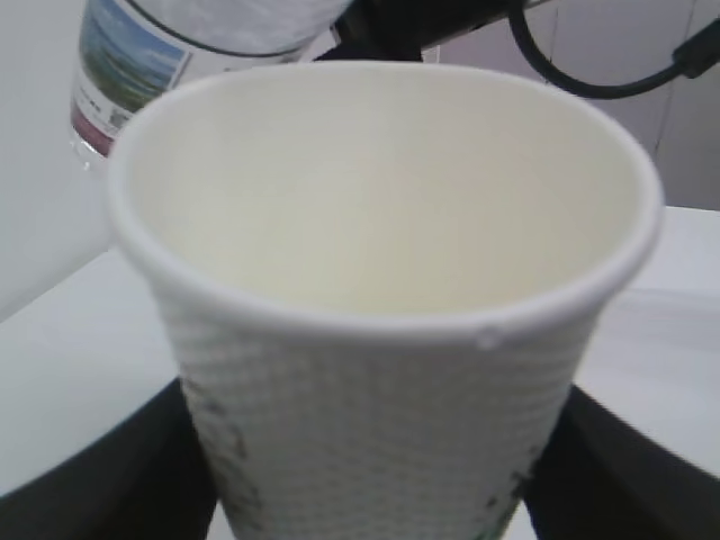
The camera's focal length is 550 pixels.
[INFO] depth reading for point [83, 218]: 0.53 m
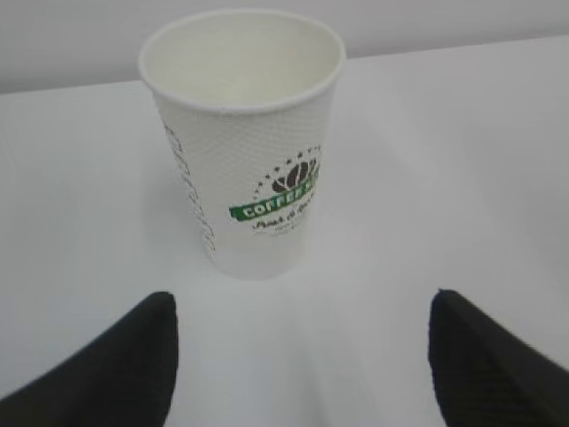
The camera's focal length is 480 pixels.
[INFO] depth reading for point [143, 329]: 0.10 m
